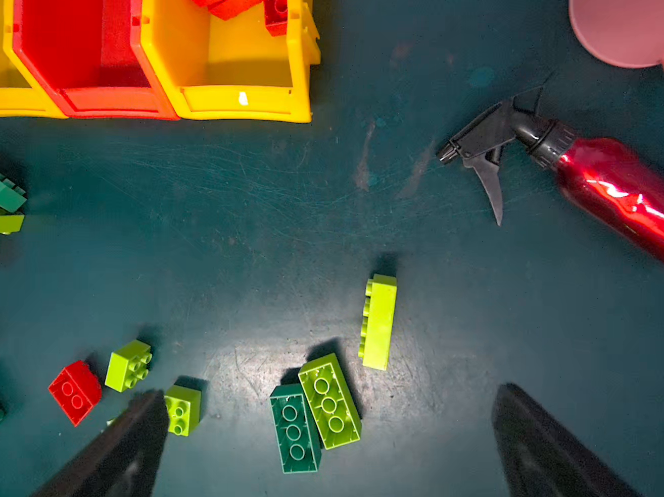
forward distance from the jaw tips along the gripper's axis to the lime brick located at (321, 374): 139 millimeters.
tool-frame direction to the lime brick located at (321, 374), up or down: Down.
